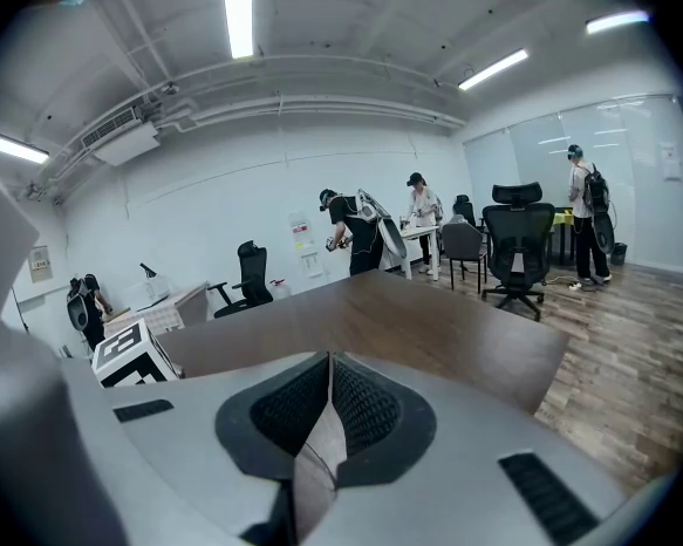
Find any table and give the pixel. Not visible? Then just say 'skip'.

(430, 326)

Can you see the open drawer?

no

